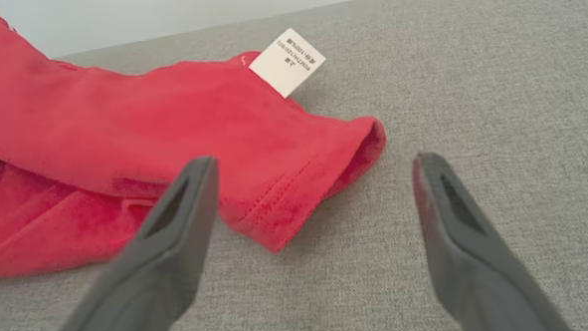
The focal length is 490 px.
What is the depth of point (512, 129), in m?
0.22
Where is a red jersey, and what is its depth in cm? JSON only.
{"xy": [113, 141], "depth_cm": 21.5}
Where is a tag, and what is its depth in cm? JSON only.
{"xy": [288, 62], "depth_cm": 24.7}
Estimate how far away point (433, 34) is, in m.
0.32
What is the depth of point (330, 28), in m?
0.36
